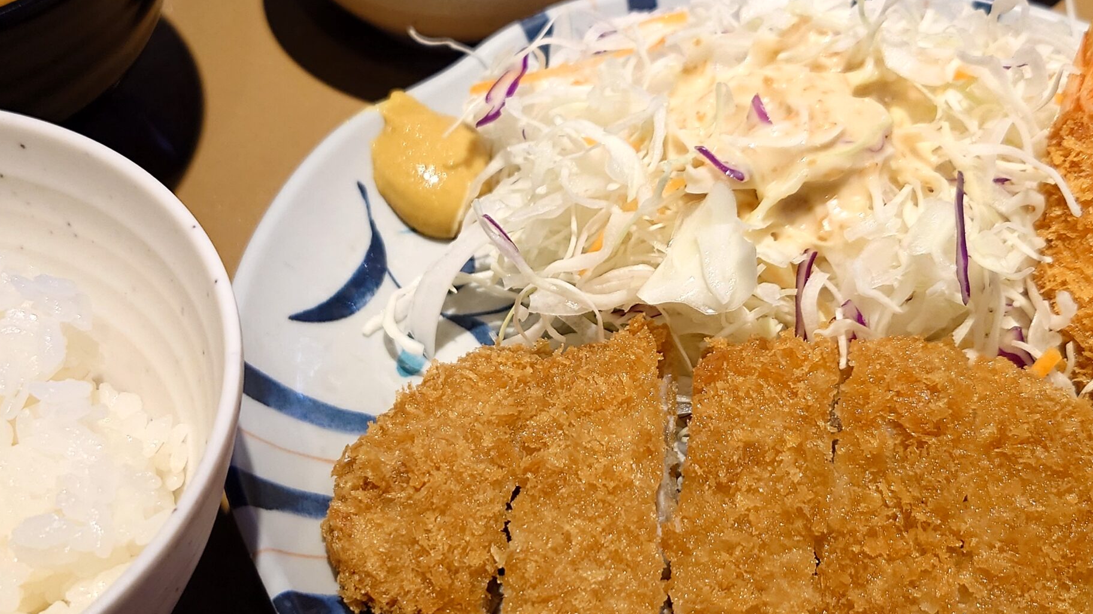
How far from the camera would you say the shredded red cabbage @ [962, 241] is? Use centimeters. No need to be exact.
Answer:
22
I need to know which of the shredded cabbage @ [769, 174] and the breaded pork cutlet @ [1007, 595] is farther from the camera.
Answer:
shredded cabbage
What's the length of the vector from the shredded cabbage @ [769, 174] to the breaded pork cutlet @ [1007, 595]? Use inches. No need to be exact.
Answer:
3
